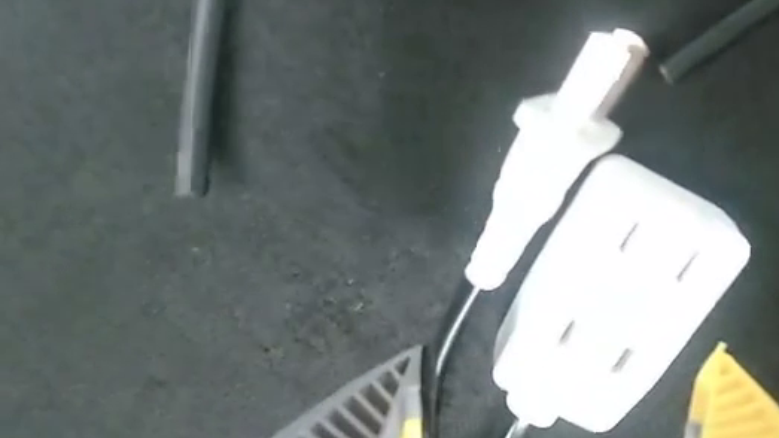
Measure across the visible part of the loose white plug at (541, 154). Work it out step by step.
Physical size ≈ 4.3 cm
Opposite edges: (485, 224), (638, 37)
Apparent size = √((638 − 485)² + (224 − 37)²) = 242 px
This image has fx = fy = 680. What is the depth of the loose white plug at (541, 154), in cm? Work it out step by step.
Depth = focal length × physical size / apparent size = 680 × 4.3 / 242 = 12.1 cm
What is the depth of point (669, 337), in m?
0.122
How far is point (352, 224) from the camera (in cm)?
13.6
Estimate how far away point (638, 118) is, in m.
0.126
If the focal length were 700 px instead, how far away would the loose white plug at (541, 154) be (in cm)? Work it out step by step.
Depth = focal length × physical size / apparent size = 700 × 4.3 / 242 = 12.4 cm
